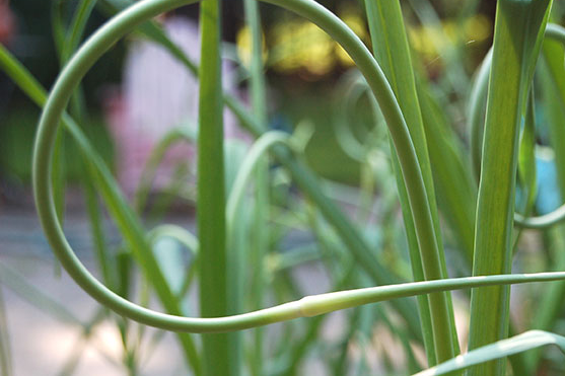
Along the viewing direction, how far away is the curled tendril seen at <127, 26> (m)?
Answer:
About 0.36 m.
